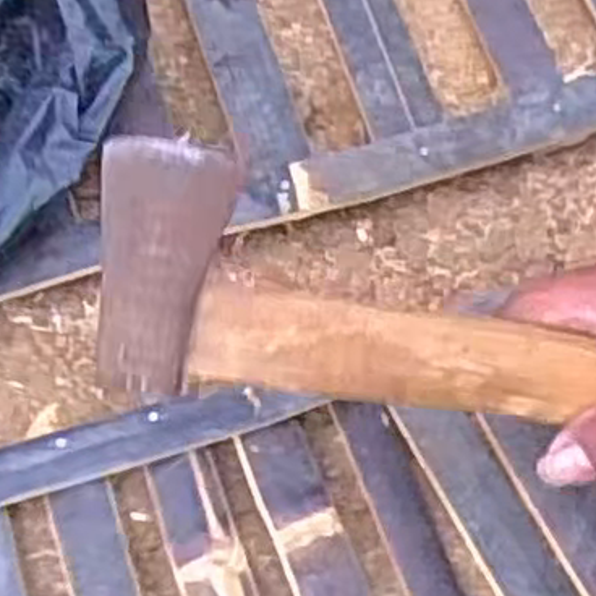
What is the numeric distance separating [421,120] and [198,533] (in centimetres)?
21.9

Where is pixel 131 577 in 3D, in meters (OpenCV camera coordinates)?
(-0.069, 0.116, 0.471)

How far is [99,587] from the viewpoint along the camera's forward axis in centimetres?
46.8

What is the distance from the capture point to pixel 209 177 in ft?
1.27

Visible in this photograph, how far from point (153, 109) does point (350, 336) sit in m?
0.21

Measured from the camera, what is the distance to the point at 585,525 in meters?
0.47

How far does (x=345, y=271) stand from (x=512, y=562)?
156mm

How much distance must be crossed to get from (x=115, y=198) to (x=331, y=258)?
0.568ft

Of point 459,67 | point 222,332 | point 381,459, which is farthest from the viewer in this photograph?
point 459,67

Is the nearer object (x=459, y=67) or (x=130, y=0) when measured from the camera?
(x=130, y=0)

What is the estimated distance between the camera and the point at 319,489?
487 mm

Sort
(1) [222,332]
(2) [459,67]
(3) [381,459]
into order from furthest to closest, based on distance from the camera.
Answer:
(2) [459,67] → (3) [381,459] → (1) [222,332]

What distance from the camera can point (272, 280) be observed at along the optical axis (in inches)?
21.36

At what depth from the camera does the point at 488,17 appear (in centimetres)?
58.6

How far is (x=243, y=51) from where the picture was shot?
58.0 cm

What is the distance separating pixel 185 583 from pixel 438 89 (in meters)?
0.27

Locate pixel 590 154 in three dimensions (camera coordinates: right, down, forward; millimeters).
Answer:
(139, -67, 558)

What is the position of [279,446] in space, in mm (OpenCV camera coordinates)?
(-8, 64, 492)

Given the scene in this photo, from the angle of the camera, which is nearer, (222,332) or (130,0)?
(222,332)

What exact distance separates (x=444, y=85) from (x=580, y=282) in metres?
0.20

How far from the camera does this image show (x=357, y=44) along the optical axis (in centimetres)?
57.7

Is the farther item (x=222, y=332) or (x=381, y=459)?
(x=381, y=459)

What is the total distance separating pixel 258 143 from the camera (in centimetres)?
55.6
